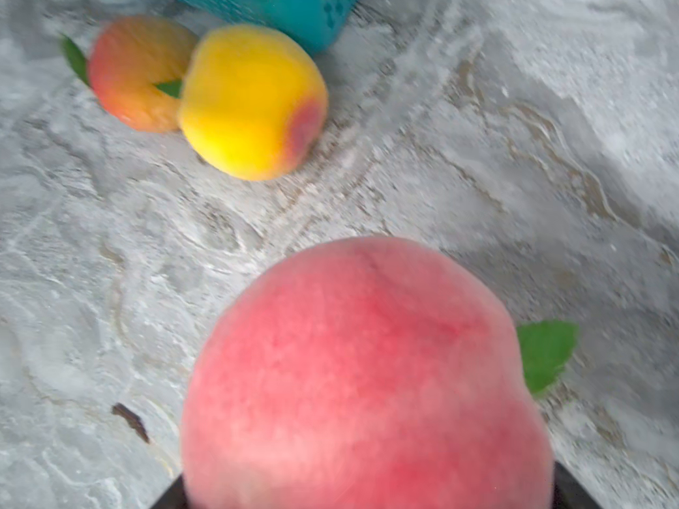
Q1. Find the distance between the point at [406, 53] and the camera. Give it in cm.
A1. around 27.6 cm

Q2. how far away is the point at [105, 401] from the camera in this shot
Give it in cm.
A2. around 29.5 cm

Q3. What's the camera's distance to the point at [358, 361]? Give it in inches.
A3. around 3.0 in

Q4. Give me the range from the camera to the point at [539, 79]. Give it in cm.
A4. around 24.4 cm

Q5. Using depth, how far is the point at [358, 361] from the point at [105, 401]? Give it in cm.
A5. around 27.4 cm

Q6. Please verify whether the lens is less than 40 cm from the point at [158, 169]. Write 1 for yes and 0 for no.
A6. 1

